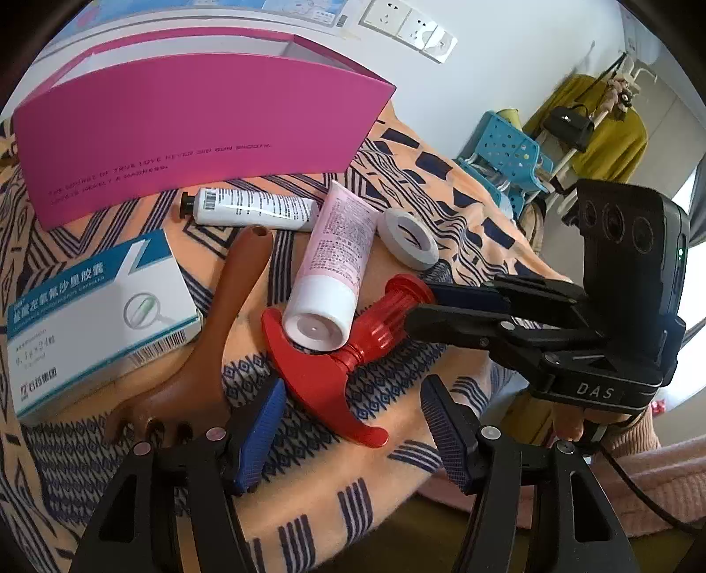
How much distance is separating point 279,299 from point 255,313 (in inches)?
0.66

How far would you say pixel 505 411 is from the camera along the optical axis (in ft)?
3.63

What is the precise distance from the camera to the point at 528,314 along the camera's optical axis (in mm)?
150

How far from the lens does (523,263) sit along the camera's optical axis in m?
0.32

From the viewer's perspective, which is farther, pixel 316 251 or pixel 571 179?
pixel 571 179

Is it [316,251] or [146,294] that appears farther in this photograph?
[316,251]

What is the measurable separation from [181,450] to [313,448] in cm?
6.2

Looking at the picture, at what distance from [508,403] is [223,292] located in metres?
1.39

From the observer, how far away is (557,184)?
0.83 metres

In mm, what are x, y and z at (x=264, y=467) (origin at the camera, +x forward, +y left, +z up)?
(99, 39, -68)

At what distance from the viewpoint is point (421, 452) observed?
12.5cm

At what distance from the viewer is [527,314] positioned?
0.15 meters

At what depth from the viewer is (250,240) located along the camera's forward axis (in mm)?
142

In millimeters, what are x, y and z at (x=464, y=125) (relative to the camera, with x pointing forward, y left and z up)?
(659, -349, 580)

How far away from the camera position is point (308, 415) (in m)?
0.12

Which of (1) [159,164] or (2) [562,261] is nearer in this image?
(1) [159,164]

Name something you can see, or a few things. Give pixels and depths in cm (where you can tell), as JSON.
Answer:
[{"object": "open pink box", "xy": [199, 132], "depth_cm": 13.0}, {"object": "brown wooden scratcher", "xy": [211, 335], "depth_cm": 11.2}, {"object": "pink tube", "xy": [336, 260], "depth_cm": 13.9}, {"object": "white tube", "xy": [251, 209], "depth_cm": 15.6}, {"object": "grey tape roll", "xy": [410, 238], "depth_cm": 21.4}, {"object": "blue-and-white medicine box", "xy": [97, 308]}]

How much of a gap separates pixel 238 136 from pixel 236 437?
18.8cm
